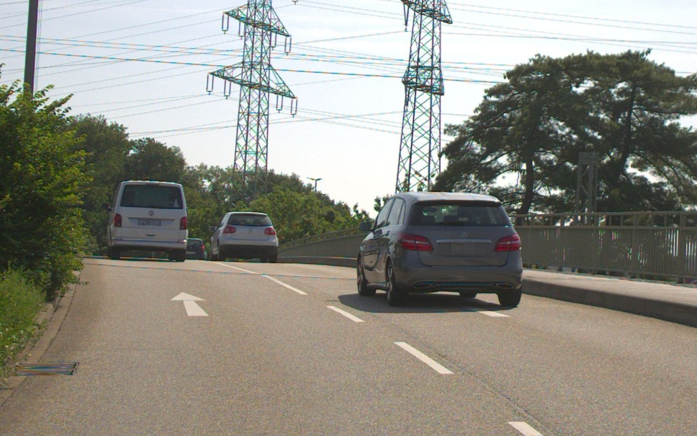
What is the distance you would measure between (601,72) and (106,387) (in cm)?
5358

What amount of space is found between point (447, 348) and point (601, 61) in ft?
156

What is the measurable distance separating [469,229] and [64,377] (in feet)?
28.8

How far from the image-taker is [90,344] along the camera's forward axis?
56.1 feet

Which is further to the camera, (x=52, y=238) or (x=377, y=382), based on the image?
(x=52, y=238)

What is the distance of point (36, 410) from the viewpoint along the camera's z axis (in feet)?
39.9

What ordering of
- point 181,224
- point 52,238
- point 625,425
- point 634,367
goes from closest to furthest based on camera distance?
point 625,425 → point 634,367 → point 52,238 → point 181,224

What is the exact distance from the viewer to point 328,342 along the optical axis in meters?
17.6

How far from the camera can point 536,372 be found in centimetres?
1467

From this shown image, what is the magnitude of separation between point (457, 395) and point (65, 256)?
32.5 feet

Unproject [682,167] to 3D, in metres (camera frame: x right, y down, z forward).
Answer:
(12.68, -1.89, 66.41)

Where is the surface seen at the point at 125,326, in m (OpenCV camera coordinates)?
(-2.46, 1.18, 19.33)

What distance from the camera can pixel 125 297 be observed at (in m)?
24.2

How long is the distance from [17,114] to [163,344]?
5.62 meters

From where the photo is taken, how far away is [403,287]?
78.5ft

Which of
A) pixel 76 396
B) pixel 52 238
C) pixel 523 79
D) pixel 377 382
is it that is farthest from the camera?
pixel 523 79

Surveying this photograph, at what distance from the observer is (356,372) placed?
14.6 metres

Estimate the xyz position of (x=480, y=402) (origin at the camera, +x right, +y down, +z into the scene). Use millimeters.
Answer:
(955, 1320, 12618)

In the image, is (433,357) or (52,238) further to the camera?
(52,238)

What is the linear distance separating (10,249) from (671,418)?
1123 centimetres

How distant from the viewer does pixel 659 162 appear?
67166 mm

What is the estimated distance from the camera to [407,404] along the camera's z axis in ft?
41.4

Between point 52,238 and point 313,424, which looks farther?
point 52,238
